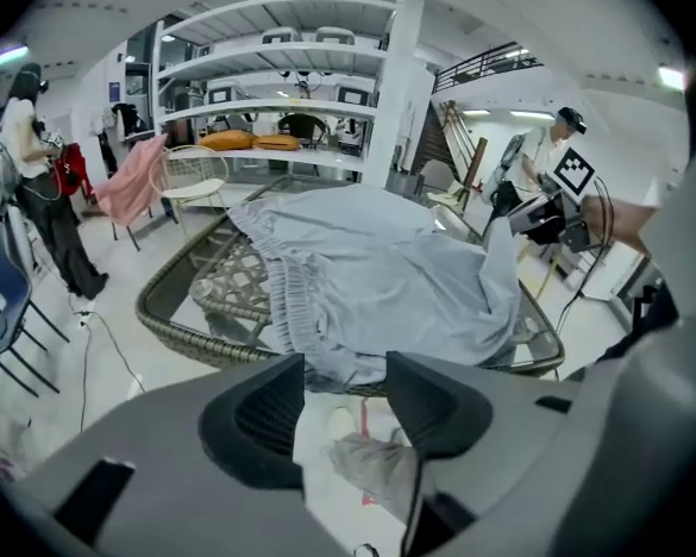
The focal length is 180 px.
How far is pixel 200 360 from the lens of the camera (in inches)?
5.55

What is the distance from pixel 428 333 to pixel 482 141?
15.471 ft

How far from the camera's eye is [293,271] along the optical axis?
0.595 ft

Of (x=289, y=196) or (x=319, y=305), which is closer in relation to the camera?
(x=319, y=305)

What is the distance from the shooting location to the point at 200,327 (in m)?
0.145

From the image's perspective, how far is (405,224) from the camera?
14.84 inches

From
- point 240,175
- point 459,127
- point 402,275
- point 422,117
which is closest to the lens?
point 402,275

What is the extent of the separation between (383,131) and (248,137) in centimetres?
117.7

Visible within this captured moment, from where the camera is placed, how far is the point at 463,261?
12.19 inches

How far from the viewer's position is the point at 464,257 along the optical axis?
12.60 inches

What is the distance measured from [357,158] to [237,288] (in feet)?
5.739

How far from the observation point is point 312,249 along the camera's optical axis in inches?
9.43

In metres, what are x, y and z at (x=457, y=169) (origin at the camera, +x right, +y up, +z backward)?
(2.834, 2.746, -3.751)

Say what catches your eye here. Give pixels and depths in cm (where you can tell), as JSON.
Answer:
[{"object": "gathered waistband", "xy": [303, 311], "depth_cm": 16.3}, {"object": "pink-draped chair", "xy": [136, 179]}]

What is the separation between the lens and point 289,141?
1.184m

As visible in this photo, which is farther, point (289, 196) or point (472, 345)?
point (289, 196)

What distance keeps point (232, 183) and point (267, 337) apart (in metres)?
2.313

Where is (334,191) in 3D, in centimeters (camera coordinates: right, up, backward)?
(-3.6, 24.8, -47.4)
